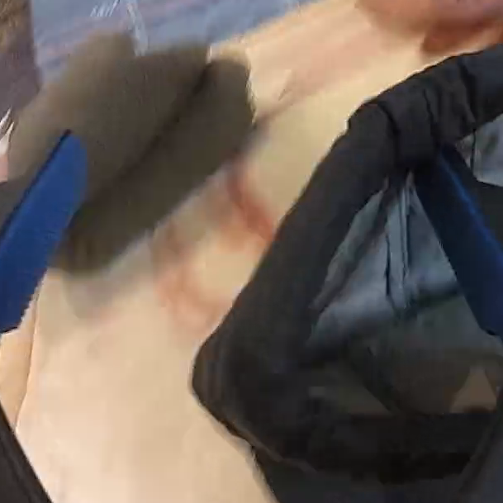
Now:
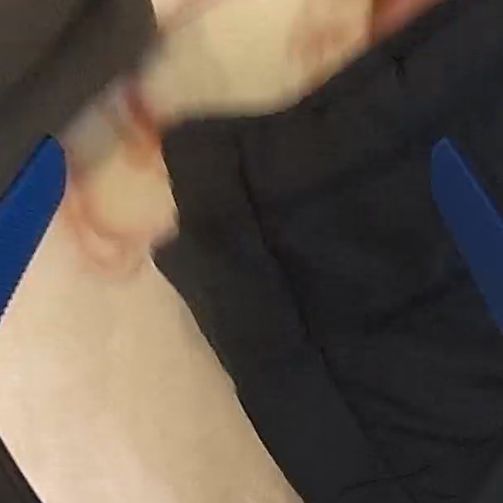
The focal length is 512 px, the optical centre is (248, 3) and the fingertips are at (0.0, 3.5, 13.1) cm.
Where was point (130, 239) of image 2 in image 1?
[217, 307]
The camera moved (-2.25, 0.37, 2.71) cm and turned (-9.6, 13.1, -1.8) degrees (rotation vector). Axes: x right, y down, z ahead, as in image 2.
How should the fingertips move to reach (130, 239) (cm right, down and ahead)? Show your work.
Same point in image 1: (217, 307)
Lens distortion: too large to triangulate
Estimated depth ≈ 30.1 cm
Right of the camera ≈ -7.7 cm
Down from the camera ≈ 15.4 cm
From the fingertips = (right, down, depth) − fingertips = (-7.7, 15.4, 30.1) − (0.0, 3.5, 13.1) = (-7.7, 11.9, 17.0) cm
Would closing now pinch that exact spot? no
